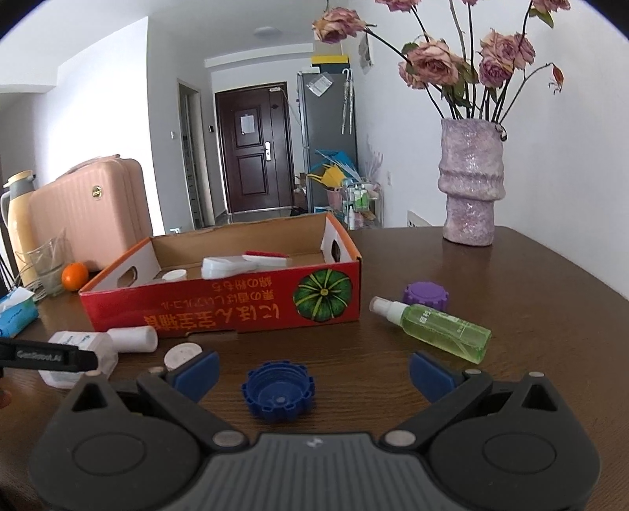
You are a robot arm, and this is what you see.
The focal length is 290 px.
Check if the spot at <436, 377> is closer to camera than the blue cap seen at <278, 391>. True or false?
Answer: True
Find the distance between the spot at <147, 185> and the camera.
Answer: 240.7 centimeters from the camera.
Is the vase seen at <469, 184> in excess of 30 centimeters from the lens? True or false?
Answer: True
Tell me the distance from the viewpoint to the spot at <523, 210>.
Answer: It's 56.7 centimeters away.
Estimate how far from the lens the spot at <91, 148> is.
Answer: Its depth is about 213.9 centimeters.
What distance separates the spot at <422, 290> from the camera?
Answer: Approximately 33.0 centimeters.
